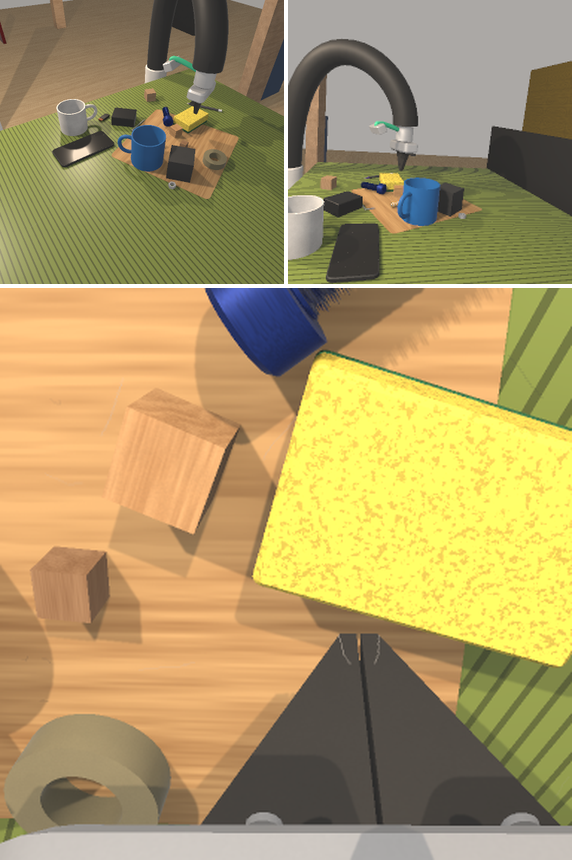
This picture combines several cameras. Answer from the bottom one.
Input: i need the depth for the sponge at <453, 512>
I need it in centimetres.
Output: Close to 15.2 cm.
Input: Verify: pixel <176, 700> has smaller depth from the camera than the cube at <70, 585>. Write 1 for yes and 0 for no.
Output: 0
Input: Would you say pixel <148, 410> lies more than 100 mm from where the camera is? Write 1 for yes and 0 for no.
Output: 1
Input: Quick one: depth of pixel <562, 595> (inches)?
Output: 6.3 in from the camera.
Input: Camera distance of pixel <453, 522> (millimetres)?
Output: Looks like 153 mm.
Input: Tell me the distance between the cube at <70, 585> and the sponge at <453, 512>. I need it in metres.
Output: ~0.118 m
